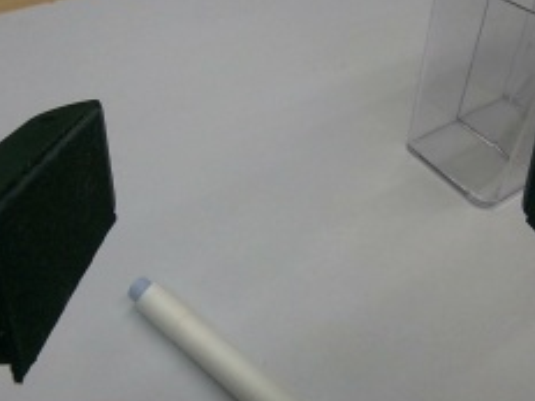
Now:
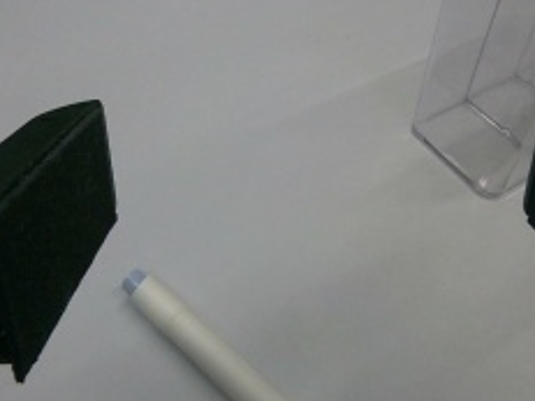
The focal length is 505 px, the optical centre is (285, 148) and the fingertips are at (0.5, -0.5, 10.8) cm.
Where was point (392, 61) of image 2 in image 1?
[386, 87]
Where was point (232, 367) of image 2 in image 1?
[238, 368]
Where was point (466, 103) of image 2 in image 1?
[458, 121]
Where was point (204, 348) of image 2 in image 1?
[210, 351]
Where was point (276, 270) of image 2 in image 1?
[279, 276]
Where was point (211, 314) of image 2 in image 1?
[215, 317]
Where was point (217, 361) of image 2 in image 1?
[222, 363]
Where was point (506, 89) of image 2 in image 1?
[493, 107]
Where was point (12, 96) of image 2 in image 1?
[20, 121]
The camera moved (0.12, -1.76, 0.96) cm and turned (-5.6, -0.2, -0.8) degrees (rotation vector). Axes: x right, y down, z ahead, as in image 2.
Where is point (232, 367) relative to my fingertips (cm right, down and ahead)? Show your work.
Match in image 1: (238, 368)
Lens distortion: small
Without the rotation = (238, 368) rotated by (5.6, 0.2, 0.8) degrees = (239, 311)
Shift in y = 311 − 367 = -56 px
Pixels from centre = 311 − 148 = 163 px
Depth = (focal length × move down − pixels from centre × move ahead) ÷ shift = (505 × (-1.76) − 163 × 0.96) ÷ (-56) = (-888.8 − 156.48) ÷ (-56) = -1045.28 ÷ (-56) = 18.7 cm
Right of the camera = (x − centre x) × depth ÷ focal length = (232 − 285) × 18.7 ÷ 505 = -2.0 cm
Down from the camera = (y − centre y) × depth ÷ focal length = (367 − 148) × 18.7 ÷ 505 = 8.1 cm
From the fingertips = (right, down, depth) − fingertips = (-2.0, 8.1, 18.7) − (0.5, -0.5, 10.8) = (-2.5, 8.6, 7.9) cm
Is that point where the fingertips would close? no
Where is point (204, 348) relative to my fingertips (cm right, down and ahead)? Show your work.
Match in image 1: (210, 351)
Lens distortion: small
Without the rotation = (210, 351) rotated by (5.6, 0.2, 0.8) degrees = (212, 295)
Shift in y = 295 − 348 = -53 px
Pixels from centre = 295 − 148 = 147 px
Depth = (focal length × move down − pixels from centre × move ahead) ÷ shift = (505 × (-1.76) − 147 × 0.96) ÷ (-53) = (-888.8 − 141.12) ÷ (-53) = -1029.92 ÷ (-53) = 19.4 cm
Right of the camera = (x − centre x) × depth ÷ focal length = (204 − 285) × 19.4 ÷ 505 = -3.1 cm
Down from the camera = (y − centre y) × depth ÷ focal length = (348 − 148) × 19.4 ÷ 505 = 7.7 cm
From the fingertips = (right, down, depth) − fingertips = (-3.1, 7.7, 19.4) − (0.5, -0.5, 10.8) = (-3.6, 8.2, 8.6) cm
Is that point where the fingertips would close? no
